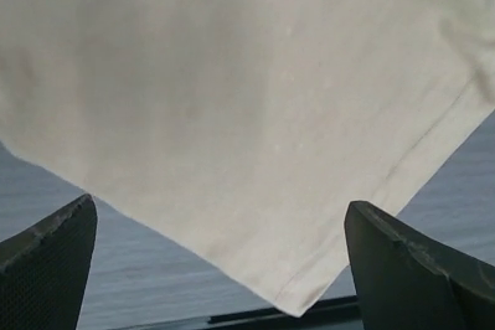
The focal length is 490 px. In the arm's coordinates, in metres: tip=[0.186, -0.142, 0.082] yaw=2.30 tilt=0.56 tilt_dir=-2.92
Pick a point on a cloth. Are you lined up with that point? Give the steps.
Cloth: at (243, 41)
Where the gripper would land: (180, 135)
Gap right in the picture ≈ 0.027 m
Gap up in the picture ≈ 0.039 m
Picture right, in the arm's axes = (cos(yaw), sin(yaw)) = (cos(2.30), sin(2.30)) = (-0.666, 0.746)
Picture up, in the arm's axes = (-sin(yaw), cos(yaw)) = (-0.746, -0.666)
Move = gap right × picture right + gap up × picture up = 0.027 × (-0.666, 0.746) + 0.039 × (-0.746, -0.666) = (-0.047, -0.006) m
Target = tip + move = (0.186, -0.142) + (-0.047, -0.006) = (0.139, -0.148) m
Length of the move = √((-0.047)² + (-0.006)²) = 0.047 m
Lined up (within 0.02 m)? 0.047 ≥ 0.02, so no
